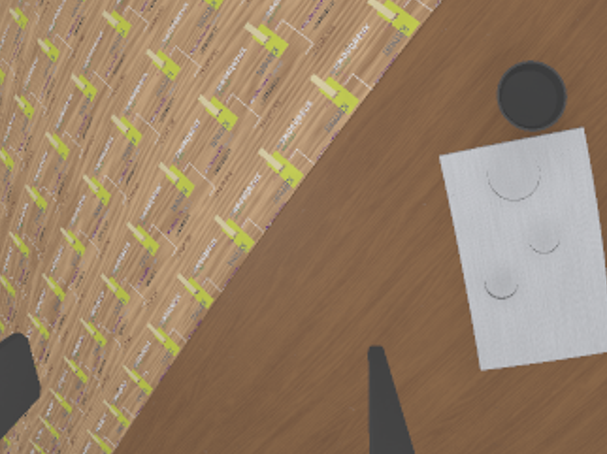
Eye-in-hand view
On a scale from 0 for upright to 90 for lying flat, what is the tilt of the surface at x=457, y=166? roughly 90°
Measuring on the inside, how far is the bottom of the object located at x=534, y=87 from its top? roughly 5cm
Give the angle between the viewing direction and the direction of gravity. roughly 26°
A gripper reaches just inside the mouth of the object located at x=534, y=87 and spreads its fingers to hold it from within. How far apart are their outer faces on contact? roughly 5cm
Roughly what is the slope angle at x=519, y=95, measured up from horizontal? roughly 0°
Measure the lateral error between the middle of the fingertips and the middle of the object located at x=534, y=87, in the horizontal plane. roughly 10cm
